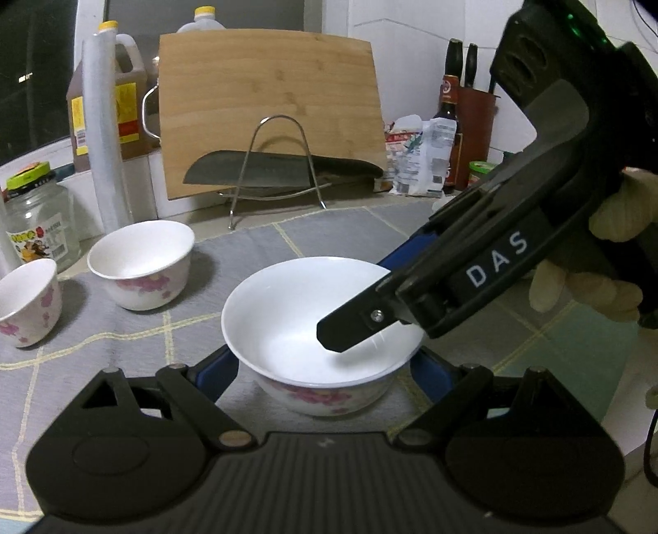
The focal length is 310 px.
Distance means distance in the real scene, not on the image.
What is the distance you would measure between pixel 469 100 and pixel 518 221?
587mm

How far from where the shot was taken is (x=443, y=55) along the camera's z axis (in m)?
0.531

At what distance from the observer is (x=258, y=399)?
0.186 m

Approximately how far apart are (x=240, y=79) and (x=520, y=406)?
0.458 meters

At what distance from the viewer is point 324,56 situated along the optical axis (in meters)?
0.399

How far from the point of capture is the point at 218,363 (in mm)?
123

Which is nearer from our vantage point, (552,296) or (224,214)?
(552,296)

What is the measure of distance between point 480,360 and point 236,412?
0.612 ft

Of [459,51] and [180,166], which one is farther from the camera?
[459,51]

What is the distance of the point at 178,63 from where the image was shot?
30.7 cm

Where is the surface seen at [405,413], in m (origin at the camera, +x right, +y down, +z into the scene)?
(0.051, 0.089, 0.180)

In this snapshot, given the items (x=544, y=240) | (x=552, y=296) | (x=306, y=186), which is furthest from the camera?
(x=306, y=186)

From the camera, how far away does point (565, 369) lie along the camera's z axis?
20.0cm

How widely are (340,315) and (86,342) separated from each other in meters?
0.240

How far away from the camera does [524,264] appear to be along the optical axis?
74 millimetres

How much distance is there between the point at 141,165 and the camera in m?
0.382

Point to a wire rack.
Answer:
(279, 164)

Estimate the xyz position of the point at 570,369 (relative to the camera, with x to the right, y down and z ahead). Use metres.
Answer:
(0.217, 0.083, 0.199)
